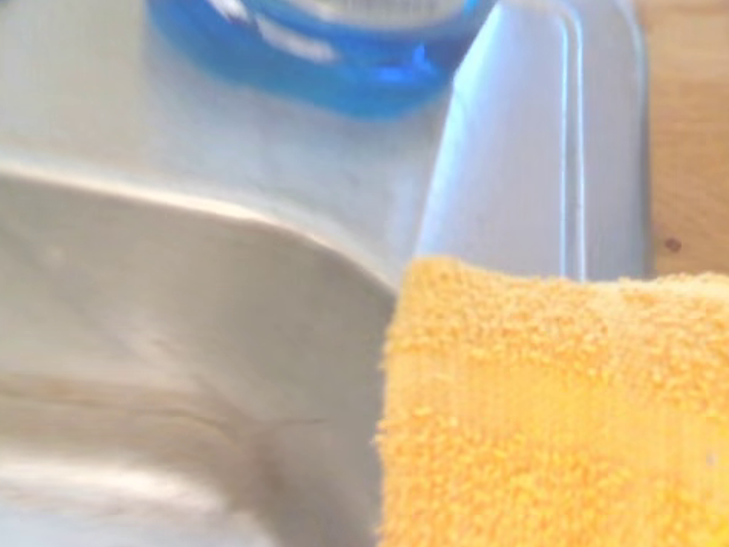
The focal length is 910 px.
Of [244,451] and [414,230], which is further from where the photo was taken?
[244,451]

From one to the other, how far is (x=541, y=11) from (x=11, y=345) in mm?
219

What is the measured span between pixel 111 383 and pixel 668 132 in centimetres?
21.9

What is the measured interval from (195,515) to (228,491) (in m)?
0.018

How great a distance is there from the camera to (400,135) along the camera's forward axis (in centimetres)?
27.2

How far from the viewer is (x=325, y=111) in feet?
0.896

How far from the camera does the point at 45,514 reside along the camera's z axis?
37.9 centimetres

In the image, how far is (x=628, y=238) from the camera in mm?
265

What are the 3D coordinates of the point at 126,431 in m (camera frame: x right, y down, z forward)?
(-0.093, 0.062, 0.367)

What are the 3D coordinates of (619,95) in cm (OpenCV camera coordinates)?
(8.0, -5.6, 28.7)

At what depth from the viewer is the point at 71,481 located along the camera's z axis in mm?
379

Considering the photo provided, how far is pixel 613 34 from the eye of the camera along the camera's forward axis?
29.7 centimetres

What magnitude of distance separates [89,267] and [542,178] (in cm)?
14.2

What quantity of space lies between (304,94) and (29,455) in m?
0.202

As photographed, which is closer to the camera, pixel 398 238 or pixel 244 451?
pixel 398 238

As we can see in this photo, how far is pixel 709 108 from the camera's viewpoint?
296 millimetres

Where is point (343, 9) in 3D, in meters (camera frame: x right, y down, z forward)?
(-0.005, -0.067, 0.237)

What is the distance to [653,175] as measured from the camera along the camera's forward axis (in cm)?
28.1

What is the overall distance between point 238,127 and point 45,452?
0.181 meters

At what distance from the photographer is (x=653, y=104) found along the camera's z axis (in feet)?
0.959
